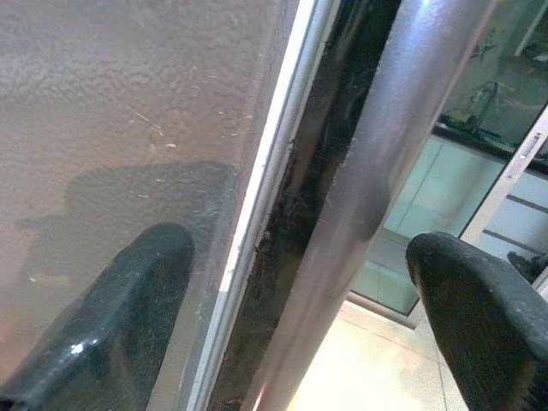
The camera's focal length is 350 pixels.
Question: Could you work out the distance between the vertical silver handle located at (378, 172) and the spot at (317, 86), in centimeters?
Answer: About 2.7 cm.

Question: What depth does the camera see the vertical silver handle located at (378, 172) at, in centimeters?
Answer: About 8.9 cm.

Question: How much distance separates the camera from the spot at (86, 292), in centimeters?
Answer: About 6.5 cm.

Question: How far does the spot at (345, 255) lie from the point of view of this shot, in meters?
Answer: About 0.102 m.

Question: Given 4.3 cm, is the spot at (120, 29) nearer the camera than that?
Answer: Nope.

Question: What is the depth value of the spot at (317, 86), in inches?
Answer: About 3.3 in.

